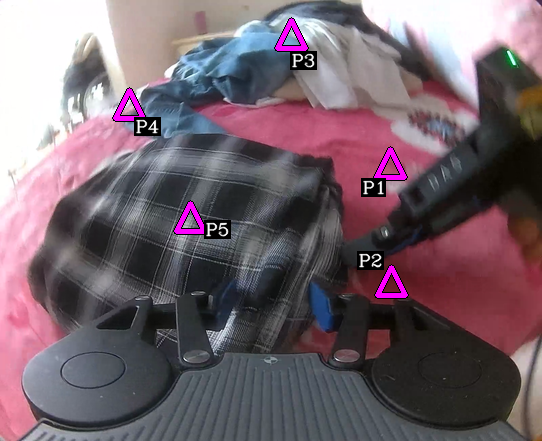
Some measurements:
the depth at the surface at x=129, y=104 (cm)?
55.2cm

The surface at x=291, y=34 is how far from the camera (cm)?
40.3cm

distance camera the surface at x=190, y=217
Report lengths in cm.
19.5cm

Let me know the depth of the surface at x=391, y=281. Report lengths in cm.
18.1cm

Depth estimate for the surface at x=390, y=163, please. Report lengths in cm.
28.1cm

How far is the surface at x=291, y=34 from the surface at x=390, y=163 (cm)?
34.6cm

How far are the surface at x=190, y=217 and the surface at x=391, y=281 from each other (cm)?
16.8cm

